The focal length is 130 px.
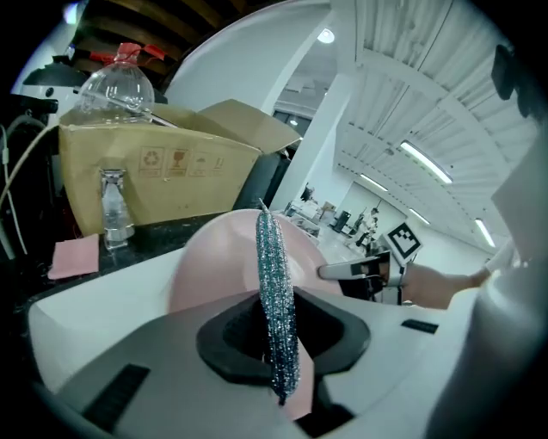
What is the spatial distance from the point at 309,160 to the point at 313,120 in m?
0.489

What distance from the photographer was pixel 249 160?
445 millimetres

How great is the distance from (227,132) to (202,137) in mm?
336

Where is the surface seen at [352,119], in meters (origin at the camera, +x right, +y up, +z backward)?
(1.620, 2.115, -2.059)

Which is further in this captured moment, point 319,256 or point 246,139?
point 246,139

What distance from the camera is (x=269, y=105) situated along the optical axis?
2.124ft

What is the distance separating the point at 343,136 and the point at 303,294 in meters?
4.022

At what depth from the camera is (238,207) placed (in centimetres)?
110.5

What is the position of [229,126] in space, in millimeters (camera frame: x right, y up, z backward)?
(-216, 449, -530)

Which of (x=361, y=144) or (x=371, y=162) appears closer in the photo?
(x=361, y=144)

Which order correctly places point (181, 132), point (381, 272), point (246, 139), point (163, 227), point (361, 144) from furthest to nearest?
point (361, 144)
point (246, 139)
point (163, 227)
point (181, 132)
point (381, 272)

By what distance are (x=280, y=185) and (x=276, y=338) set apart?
60.54 inches

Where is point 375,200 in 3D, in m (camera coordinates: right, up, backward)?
(3.921, 0.770, -4.210)

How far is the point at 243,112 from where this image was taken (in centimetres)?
58.7

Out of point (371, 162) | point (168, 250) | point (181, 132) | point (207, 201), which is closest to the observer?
point (181, 132)

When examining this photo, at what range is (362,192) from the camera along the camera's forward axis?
4395mm

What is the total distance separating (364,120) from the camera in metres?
1.858

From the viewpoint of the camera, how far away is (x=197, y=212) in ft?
1.342

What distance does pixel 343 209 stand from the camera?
482.7 centimetres

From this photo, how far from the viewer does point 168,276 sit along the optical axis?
0.206 metres

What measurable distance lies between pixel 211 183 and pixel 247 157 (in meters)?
0.154

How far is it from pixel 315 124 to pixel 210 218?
1.519 m

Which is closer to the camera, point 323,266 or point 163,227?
point 323,266
